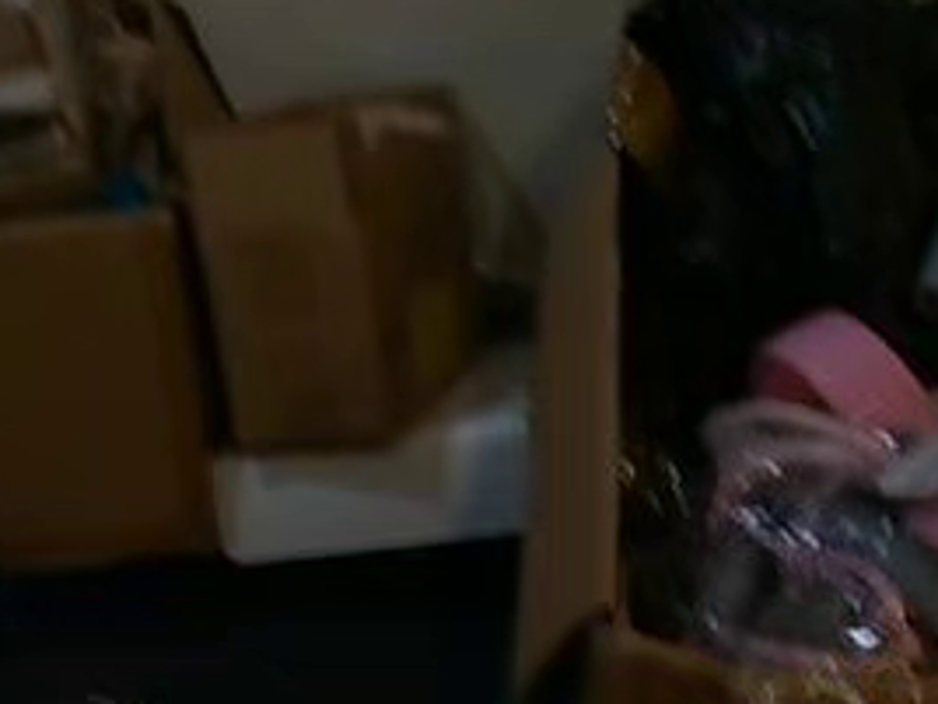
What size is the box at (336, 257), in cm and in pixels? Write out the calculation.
Physical size ≈ 22.2 cm
Edges: (320, 107), (357, 441)
Apparent size = √((357 − 320)² + (441 − 107)²) = 336 px
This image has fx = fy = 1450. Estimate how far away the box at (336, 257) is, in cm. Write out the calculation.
Distance from the camera = focal length × physical size / apparent size = 1450 × 22.2 / 336 = 95.8 cm
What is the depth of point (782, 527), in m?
0.655
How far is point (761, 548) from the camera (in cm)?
65.7
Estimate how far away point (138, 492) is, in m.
1.033
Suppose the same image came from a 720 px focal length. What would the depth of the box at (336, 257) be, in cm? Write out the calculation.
Distance from the camera = focal length × physical size / apparent size = 720 × 22.2 / 336 = 47.6 cm
